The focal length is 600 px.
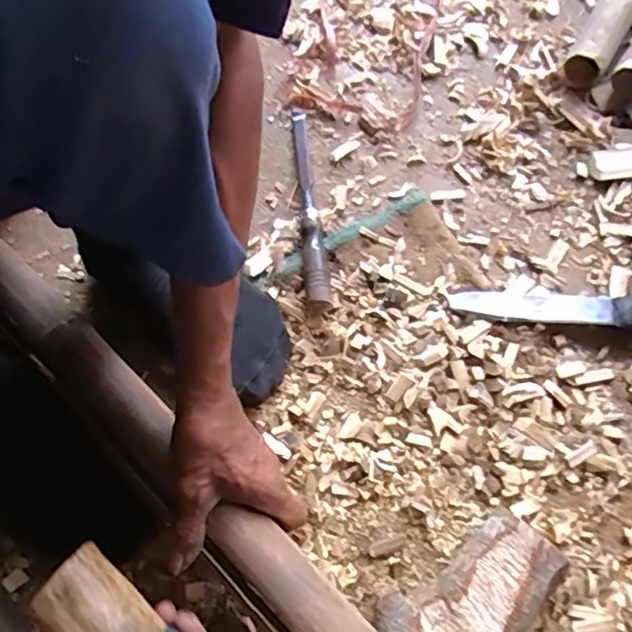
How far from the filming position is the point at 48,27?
179 millimetres

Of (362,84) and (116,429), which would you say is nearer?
(116,429)

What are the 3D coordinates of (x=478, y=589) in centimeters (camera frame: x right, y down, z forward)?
(12.3, 20.8, 45.3)

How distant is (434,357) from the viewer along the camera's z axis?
57.1 cm

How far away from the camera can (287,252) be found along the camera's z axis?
0.606 metres

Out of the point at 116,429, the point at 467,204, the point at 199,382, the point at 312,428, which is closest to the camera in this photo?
the point at 199,382

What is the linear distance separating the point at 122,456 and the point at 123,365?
3.34 inches

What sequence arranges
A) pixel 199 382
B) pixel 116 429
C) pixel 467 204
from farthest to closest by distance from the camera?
pixel 467 204 → pixel 116 429 → pixel 199 382

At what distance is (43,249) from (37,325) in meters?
0.128

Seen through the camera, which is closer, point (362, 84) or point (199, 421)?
point (199, 421)

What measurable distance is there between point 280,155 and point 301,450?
0.324 metres

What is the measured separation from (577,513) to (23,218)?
61.6 cm

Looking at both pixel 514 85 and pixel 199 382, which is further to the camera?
pixel 514 85

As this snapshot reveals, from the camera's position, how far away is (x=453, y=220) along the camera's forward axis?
2.059 ft

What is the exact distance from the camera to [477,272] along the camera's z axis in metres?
0.605

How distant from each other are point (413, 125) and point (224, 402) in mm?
397

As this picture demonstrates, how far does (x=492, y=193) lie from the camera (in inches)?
25.05

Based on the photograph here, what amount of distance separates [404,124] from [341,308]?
23.4 centimetres

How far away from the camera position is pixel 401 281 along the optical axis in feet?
1.956

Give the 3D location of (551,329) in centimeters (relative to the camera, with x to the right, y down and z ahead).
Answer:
(22.8, 1.3, 57.7)

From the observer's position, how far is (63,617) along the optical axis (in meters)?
0.305

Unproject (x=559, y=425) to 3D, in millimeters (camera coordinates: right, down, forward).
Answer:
(225, 101, 549)

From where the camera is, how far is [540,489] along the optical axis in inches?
20.88
